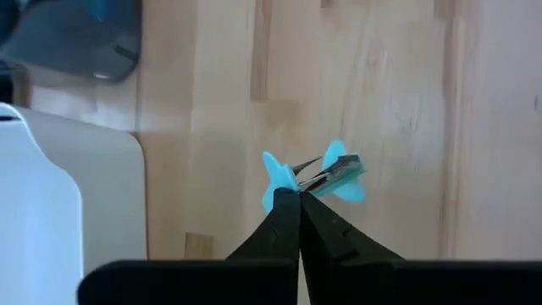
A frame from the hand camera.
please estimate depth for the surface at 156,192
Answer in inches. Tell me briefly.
The surface at 156,192 sits 9 in from the camera.
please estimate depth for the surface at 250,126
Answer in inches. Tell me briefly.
The surface at 250,126 sits 9 in from the camera.
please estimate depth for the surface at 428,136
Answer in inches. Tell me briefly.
The surface at 428,136 sits 7 in from the camera.
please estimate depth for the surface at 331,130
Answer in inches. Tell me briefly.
The surface at 331,130 sits 8 in from the camera.
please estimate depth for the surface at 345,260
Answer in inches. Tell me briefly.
The surface at 345,260 sits 2 in from the camera.
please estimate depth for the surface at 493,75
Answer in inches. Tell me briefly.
The surface at 493,75 sits 7 in from the camera.
